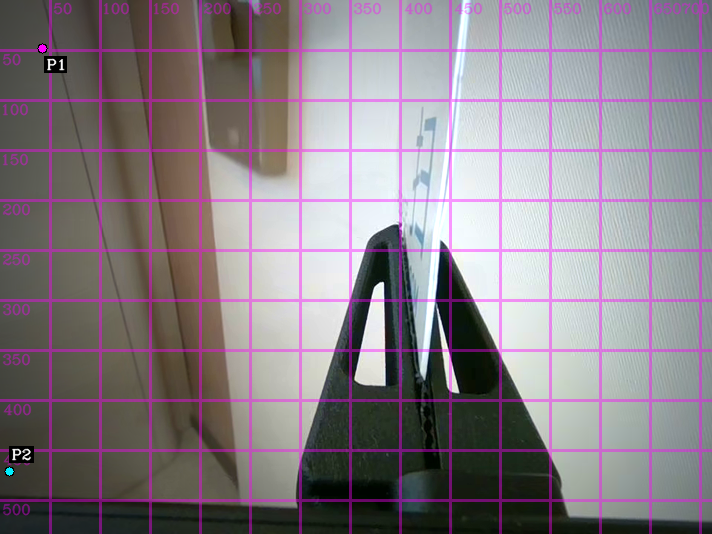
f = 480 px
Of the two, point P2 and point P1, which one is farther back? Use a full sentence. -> Between point P2 and point P1, the more distant from the lens is point P2.
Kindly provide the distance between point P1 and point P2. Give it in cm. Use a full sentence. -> Going straight from point P1 to point P2 covers 58.5 cm.
